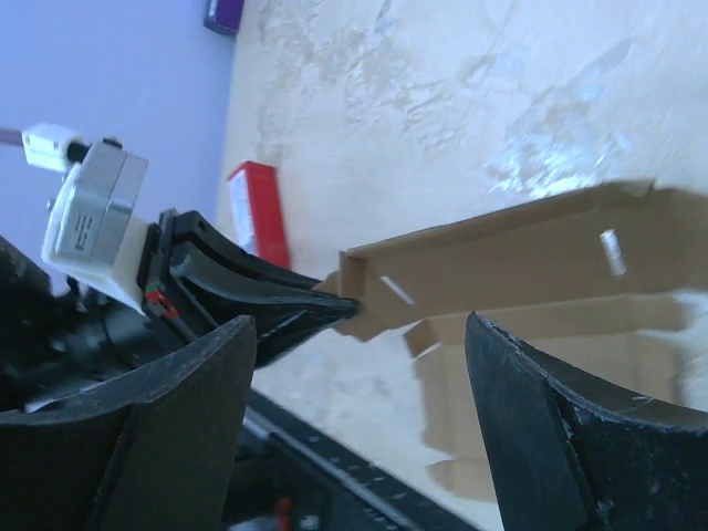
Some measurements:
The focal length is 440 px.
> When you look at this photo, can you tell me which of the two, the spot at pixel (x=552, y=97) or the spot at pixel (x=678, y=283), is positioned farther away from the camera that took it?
spot at pixel (x=552, y=97)
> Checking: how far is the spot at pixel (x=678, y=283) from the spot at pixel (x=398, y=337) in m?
0.212
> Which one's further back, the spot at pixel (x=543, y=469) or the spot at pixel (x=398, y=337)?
spot at pixel (x=398, y=337)
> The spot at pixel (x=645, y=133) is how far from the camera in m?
0.252
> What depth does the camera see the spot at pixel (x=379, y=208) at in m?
0.412
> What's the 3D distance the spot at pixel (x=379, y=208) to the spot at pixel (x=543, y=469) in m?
0.343
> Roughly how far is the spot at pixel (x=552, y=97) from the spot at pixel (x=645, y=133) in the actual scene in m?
0.067
